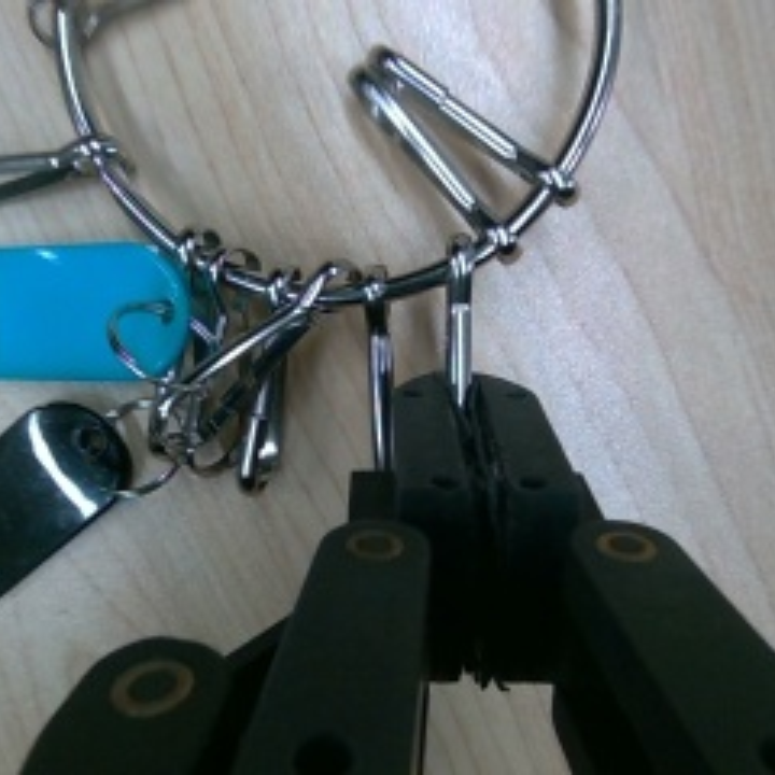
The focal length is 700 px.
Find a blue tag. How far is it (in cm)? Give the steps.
Pixel: (27, 298)
Endpoints: (62, 247), (62, 379)
Size in pixels = 379 - 247 = 132 px
True size ≈ 2.1 cm
Depth = focal length × true size / size in pixels = 700 × 2.1 / 132 = 11.1 cm
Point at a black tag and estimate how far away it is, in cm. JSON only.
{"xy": [37, 485], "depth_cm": 12.0}
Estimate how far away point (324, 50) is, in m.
0.113
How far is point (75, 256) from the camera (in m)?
0.111
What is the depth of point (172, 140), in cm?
11.5
